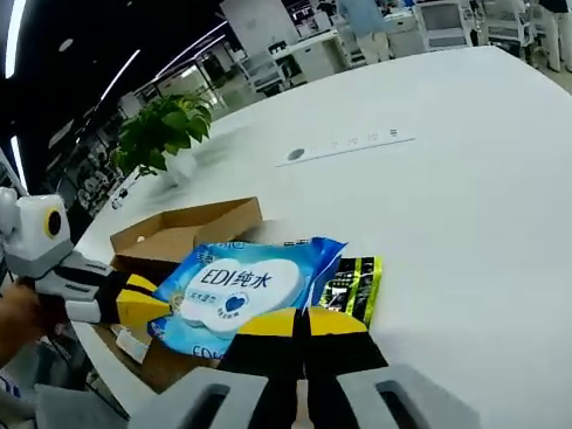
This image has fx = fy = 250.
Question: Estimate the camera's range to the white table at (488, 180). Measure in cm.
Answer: 24.5 centimetres

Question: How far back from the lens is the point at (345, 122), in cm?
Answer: 53.1 centimetres

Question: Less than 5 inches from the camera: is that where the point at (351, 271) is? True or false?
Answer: false

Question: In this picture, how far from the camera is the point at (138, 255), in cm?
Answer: 36.9 centimetres

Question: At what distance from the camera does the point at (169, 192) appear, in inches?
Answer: 30.8 inches

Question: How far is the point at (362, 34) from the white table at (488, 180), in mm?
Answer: 2530 millimetres

